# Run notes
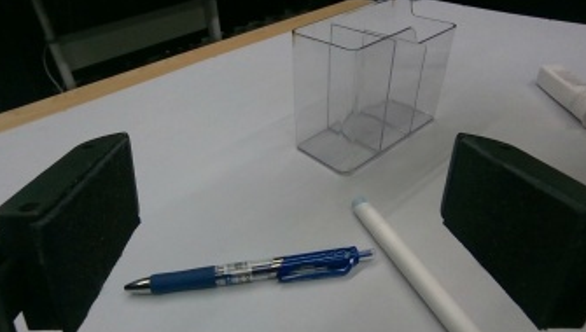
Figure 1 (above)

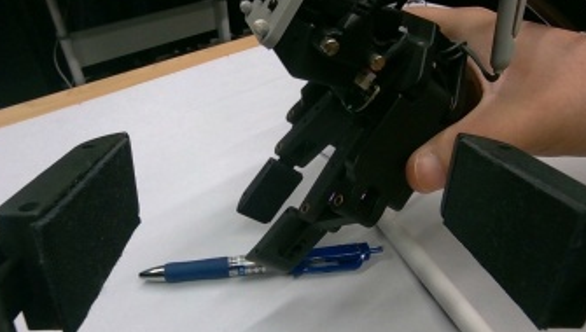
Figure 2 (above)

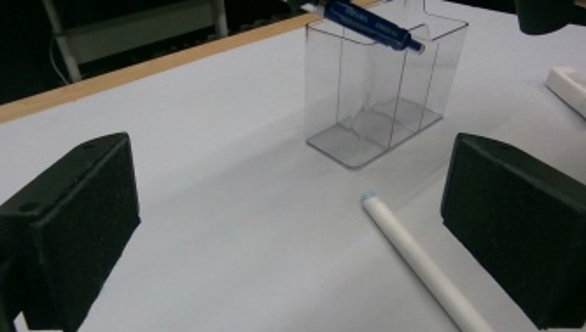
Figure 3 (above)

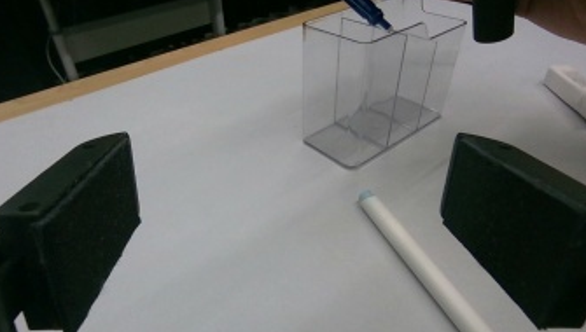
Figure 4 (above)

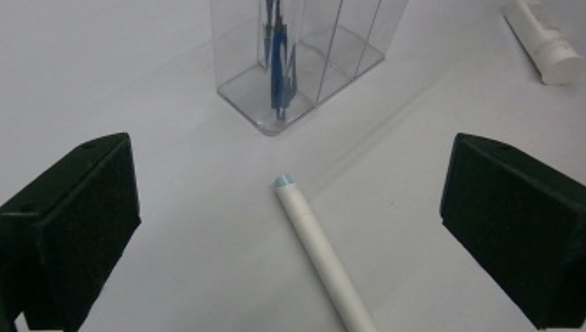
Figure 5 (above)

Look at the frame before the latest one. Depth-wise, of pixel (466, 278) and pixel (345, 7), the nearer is pixel (466, 278).
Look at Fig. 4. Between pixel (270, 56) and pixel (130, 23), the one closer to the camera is pixel (270, 56).
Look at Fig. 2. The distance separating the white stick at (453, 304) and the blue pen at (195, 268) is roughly 14.6 centimeters.
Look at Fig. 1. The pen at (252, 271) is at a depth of 22.5 centimeters.
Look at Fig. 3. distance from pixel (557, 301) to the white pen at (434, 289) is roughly 14.8 centimeters
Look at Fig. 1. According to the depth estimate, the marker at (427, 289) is 21.0 centimeters from the camera.
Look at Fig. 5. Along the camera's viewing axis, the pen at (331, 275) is 19.1 centimeters out.
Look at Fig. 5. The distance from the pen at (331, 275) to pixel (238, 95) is 12.7 centimeters.
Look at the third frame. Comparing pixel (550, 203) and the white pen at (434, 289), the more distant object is the white pen at (434, 289).
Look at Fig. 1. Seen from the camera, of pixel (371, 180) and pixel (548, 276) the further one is pixel (371, 180).
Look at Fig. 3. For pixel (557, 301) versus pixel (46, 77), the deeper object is pixel (46, 77).
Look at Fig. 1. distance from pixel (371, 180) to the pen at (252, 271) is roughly 12.4 centimeters
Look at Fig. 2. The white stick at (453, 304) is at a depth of 20.4 centimeters.
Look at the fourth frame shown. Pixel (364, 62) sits 24.9 centimeters from the camera.
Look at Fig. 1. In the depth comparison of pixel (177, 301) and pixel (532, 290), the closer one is pixel (532, 290).
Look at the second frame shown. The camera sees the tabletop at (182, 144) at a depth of 35.2 centimeters.
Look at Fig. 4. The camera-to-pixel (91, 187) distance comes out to 7.4 centimeters.
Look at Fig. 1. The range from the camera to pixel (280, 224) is 26.4 centimeters.
